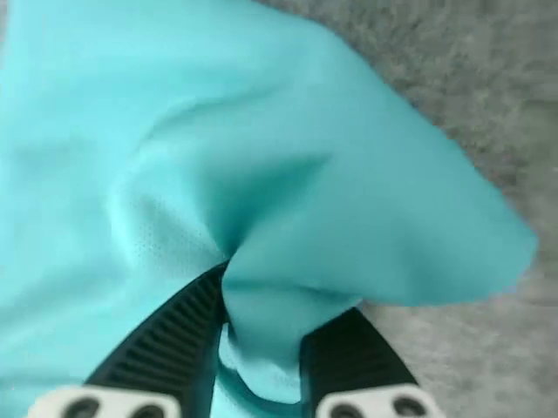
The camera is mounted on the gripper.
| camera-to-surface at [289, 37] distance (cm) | 10.9 |
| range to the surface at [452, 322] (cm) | 14.9 |
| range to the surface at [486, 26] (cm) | 11.1 |
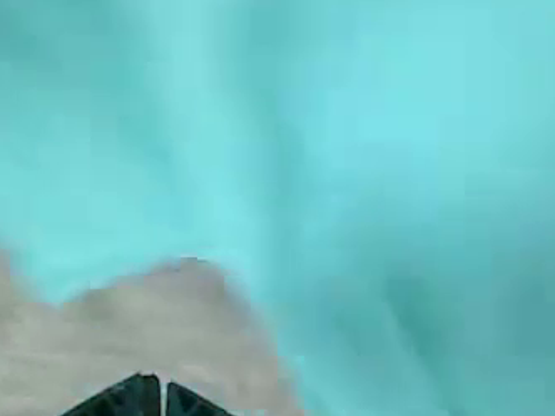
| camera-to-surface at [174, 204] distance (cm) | 18.5 |
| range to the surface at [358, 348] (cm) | 20.4 |
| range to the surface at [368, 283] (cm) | 19.5 |
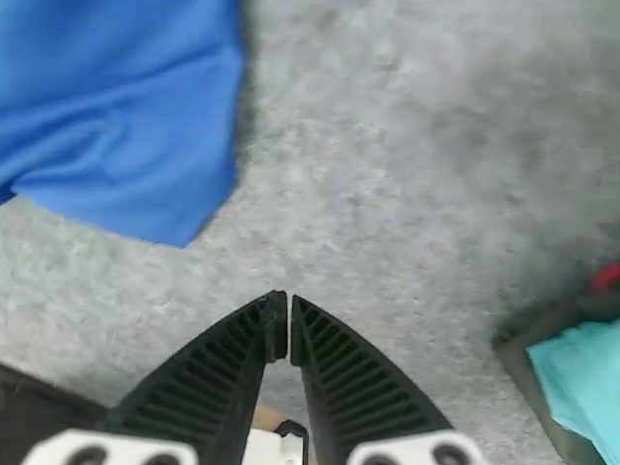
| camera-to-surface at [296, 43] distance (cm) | 19.3 |
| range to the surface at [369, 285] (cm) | 23.8 |
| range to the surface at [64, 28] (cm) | 15.9 |
